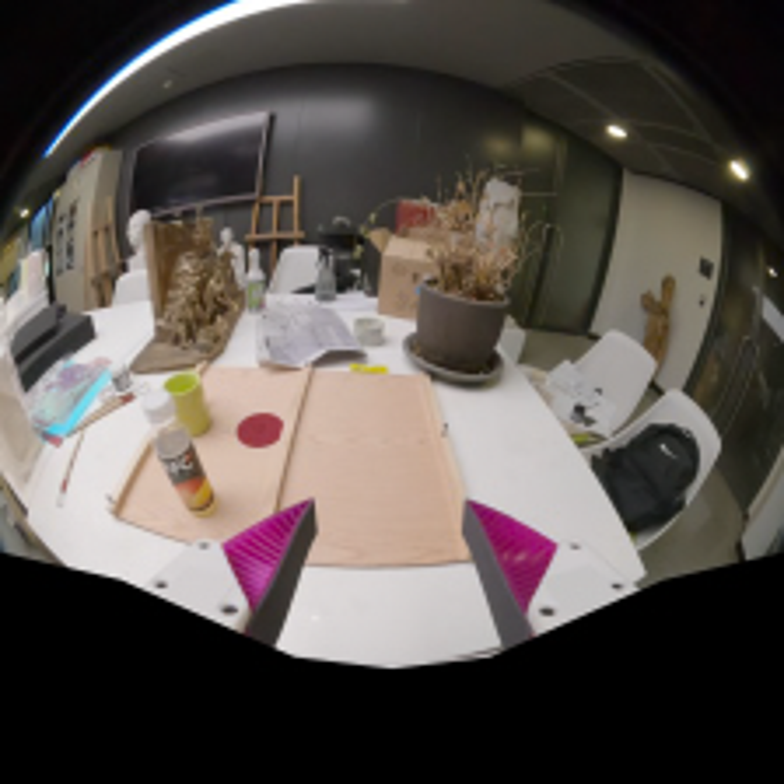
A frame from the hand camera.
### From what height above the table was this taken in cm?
37.3cm

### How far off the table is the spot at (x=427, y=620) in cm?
0.0cm

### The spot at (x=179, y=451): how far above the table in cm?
12.4cm

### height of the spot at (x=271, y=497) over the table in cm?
1.8cm

